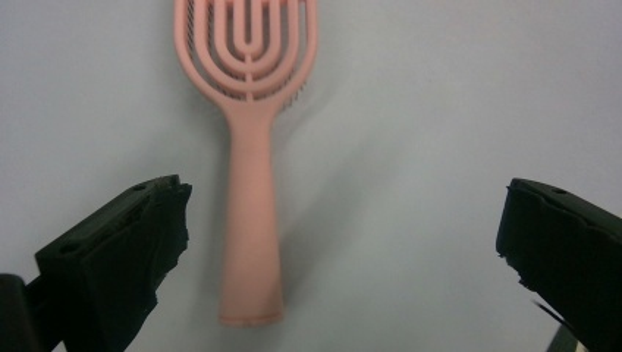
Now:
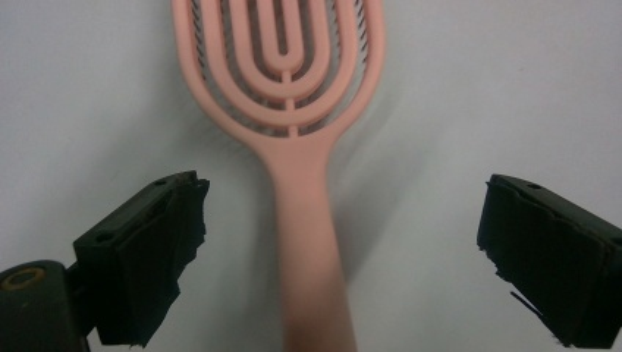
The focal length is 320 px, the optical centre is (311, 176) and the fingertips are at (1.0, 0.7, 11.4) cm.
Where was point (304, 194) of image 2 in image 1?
[251, 141]
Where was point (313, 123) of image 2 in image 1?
[265, 94]
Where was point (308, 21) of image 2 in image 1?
[269, 24]
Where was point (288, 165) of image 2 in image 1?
[243, 120]
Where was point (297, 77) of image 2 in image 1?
[255, 59]
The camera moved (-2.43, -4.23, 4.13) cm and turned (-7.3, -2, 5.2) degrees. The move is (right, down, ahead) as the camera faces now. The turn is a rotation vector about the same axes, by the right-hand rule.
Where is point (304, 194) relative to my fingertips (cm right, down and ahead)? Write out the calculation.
Match in image 1: (251, 141)
Lens distortion: small
With the camera's turn undone = (251, 141) rotated by (7.3, 2, -5.2) degrees = (257, 105)
Shift in y = 105 - 194 = -89 px
Pixels from centre = 105 - 176 = -71 px
Depth = (focal length × move down - pixels from centre × move ahead) / shift = (320 × (-4.23) - (-71) × 4.13) / (-89) = (-1353.6 - (-293.23)) / (-89) = -1060.37 / (-89) = 11.9 cm
Right of the camera = (x - centre x) × depth / focal length = (304 - 311) × 11.9 / 320 = -0.3 cm
Down from the camera = (y - centre y) × depth / focal length = (194 - 176) × 11.9 / 320 = 0.7 cm
Offset = (right, down, depth) - fingertips = (-0.3, 0.7, 11.9) - (1.0, 0.7, 11.4) = (-1.3, 0.0, 0.5) cm
Would closing now pinch that exact spot? maybe
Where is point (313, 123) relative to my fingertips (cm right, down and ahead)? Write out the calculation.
Match in image 1: (265, 94)
Lens distortion: small
With the camera's turn undone = (265, 94) rotated by (7.3, 2, -5.2) degrees = (265, 54)
Shift in y = 54 - 123 = -69 px
Pixels from centre = 54 - 176 = -122 px
Depth = (focal length × move down - pixels from centre × move ahead) / shift = (320 × (-4.23) - (-122) × 4.13) / (-69) = (-1353.6 - (-503.86)) / (-69) = -849.74 / (-69) = 12.3 cm
Right of the camera = (x - centre x) × depth / focal length = (313 - 311) × 12.3 / 320 = 0.1 cm
Down from the camera = (y - centre y) × depth / focal length = (123 - 176) × 12.3 / 320 = -2.0 cm
Offset = (right, down, depth) - fingertips = (0.1, -2.0, 12.3) - (1.0, 0.7, 11.4) = (-0.9, -2.7, 0.9) cm
Would closing now pinch that exact spot? no
